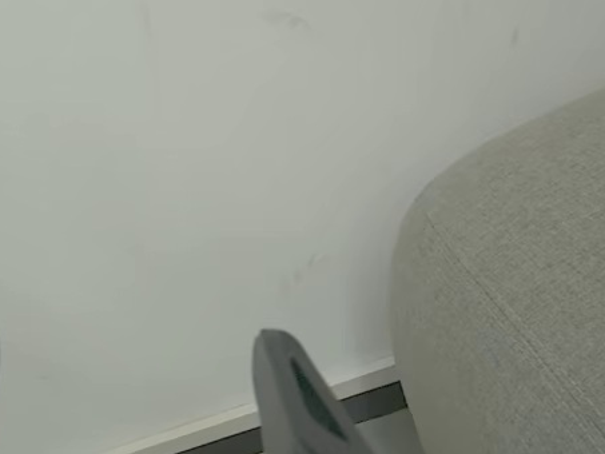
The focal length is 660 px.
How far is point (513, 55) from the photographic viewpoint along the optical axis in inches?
23.53

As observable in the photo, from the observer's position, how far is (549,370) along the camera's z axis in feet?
1.04

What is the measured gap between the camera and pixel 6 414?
2.133ft

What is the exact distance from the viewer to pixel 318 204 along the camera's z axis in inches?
24.44

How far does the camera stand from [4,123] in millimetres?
522

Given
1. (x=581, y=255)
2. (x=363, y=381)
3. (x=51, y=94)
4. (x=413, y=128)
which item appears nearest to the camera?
(x=581, y=255)

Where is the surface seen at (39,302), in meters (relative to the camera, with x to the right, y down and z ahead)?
(-0.258, 0.072, 0.600)

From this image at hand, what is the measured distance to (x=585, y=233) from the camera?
0.36 meters

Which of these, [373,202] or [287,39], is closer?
[287,39]

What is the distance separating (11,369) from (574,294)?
529 millimetres

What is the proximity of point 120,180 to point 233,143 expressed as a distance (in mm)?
104

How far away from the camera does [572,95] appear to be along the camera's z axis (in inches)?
24.65

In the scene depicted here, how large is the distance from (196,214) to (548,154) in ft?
0.96

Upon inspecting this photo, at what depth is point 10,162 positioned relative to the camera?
0.54 meters

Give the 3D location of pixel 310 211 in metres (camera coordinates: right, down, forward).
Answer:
(0.004, -0.014, 0.621)

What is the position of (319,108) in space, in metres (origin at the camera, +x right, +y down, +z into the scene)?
(0.010, -0.099, 0.580)

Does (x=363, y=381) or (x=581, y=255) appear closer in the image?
(x=581, y=255)

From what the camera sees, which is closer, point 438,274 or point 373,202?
point 438,274

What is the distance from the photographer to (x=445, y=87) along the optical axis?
0.60 m

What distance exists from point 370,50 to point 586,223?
0.873 ft

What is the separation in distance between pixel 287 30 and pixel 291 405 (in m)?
0.49

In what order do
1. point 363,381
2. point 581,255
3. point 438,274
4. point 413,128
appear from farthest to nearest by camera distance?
point 363,381 > point 413,128 > point 438,274 > point 581,255

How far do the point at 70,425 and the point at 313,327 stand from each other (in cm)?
29.1
